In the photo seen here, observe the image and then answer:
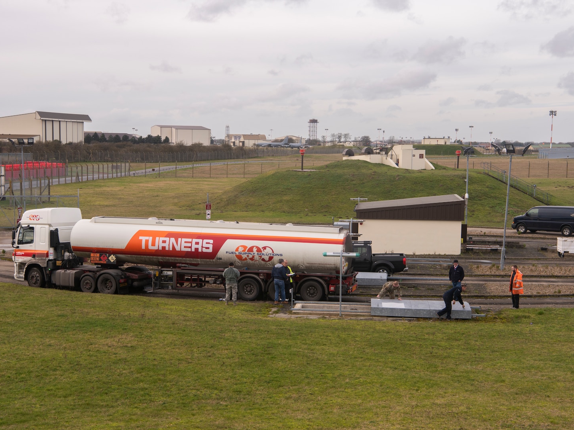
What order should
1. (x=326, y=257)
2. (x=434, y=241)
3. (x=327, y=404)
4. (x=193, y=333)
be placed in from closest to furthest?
1. (x=327, y=404)
2. (x=193, y=333)
3. (x=326, y=257)
4. (x=434, y=241)

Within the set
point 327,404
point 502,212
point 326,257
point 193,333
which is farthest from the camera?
point 502,212

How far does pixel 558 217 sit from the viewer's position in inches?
1662

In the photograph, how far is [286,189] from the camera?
61.2 metres

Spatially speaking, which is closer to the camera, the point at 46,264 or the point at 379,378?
the point at 379,378

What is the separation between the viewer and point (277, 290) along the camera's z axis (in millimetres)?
22330

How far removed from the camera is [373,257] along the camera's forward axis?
28.3 metres

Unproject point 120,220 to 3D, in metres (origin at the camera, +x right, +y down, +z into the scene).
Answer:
(-7.64, 0.25, 25.08)

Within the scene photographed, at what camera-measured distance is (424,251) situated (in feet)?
115

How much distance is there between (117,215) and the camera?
166ft

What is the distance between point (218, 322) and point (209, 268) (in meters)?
6.02

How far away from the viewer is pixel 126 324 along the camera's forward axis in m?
17.3

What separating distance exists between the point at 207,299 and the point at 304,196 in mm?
35589

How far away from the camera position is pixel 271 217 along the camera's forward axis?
50881mm

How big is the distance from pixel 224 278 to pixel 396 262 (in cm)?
984

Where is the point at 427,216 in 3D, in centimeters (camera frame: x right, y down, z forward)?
(890, 9, 3462)

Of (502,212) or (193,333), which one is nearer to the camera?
(193,333)

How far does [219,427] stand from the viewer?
10.3m

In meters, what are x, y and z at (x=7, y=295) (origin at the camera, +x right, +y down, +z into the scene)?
(-10.87, 3.12, 21.26)

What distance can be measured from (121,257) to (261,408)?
14990 mm

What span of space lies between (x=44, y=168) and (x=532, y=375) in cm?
7543

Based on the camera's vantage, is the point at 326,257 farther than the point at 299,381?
Yes

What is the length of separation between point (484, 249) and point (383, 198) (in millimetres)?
21035
